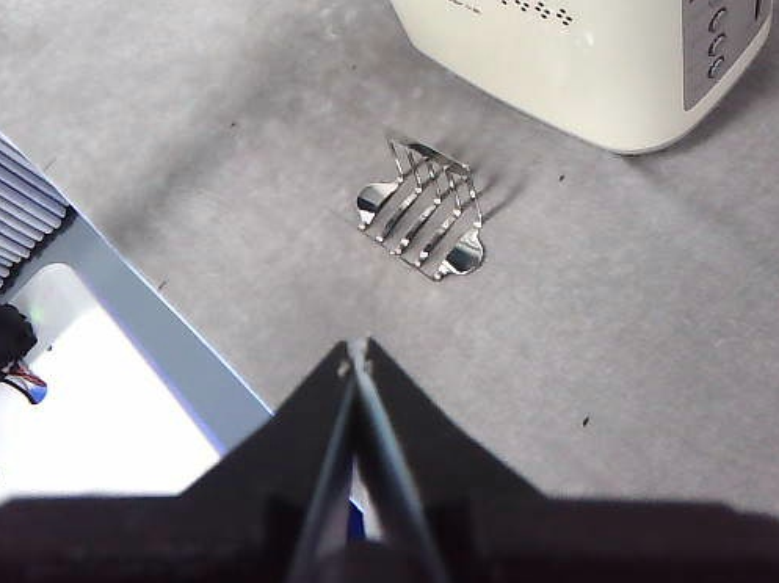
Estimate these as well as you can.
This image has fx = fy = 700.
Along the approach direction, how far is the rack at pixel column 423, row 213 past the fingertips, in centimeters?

Approximately 38.1 cm.

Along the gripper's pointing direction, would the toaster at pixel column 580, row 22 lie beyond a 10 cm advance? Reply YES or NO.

YES

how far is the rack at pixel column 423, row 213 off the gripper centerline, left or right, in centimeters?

Just about 4.9 cm to the right.

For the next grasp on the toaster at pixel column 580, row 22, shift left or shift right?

Hmm, right.

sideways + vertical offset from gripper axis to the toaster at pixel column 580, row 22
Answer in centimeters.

Move the gripper 11.4 cm to the right and 3.6 cm up.

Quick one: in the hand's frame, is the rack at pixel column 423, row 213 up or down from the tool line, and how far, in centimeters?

The TCP, moving up or down in the gripper's frame to center on the rack at pixel column 423, row 213, needs to go 11.0 cm down.

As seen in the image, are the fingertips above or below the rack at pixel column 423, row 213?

The fingertips appear below the rack at pixel column 423, row 213 in the image.

